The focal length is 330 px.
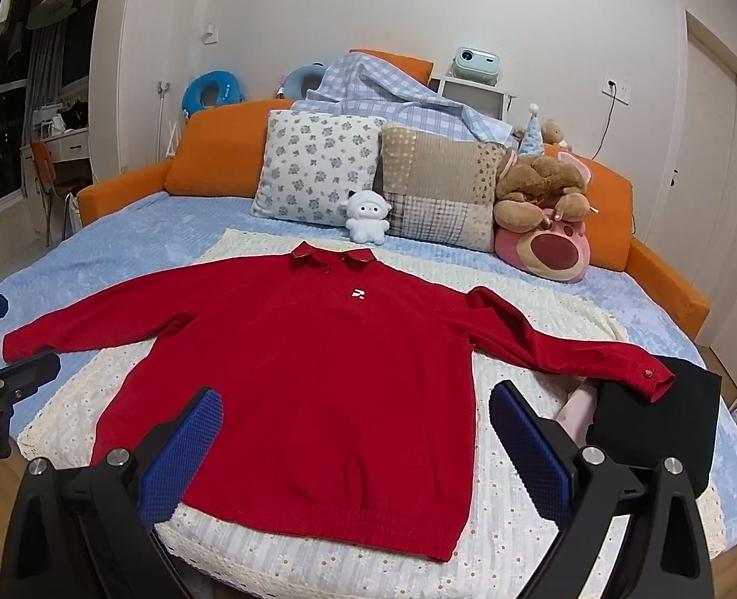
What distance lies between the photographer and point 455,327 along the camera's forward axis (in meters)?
0.609

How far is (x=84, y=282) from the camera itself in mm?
618

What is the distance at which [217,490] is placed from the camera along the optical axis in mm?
307

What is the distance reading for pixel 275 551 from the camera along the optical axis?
0.265 m

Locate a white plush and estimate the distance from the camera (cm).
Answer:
(366,216), 98.1 cm

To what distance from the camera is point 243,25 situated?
111.6cm

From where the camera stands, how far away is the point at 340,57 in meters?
1.175

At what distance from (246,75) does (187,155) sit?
1.725 feet

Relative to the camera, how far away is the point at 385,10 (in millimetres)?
1030

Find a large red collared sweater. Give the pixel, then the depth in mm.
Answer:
[314,380], 464 mm

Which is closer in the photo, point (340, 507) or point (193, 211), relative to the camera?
point (340, 507)

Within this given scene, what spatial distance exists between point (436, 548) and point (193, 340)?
490mm

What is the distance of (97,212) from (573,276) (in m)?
1.668

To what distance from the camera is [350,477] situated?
0.334m

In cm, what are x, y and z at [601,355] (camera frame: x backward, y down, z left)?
(-43.9, 9.3, -38.1)

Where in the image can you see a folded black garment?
(664,428)

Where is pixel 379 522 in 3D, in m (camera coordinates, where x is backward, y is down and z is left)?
(-0.287, 0.231, -0.014)

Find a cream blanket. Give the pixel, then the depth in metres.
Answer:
[519,536], 0.290 metres

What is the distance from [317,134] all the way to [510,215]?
2.172 feet

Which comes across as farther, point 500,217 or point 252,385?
point 500,217

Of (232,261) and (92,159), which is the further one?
(92,159)
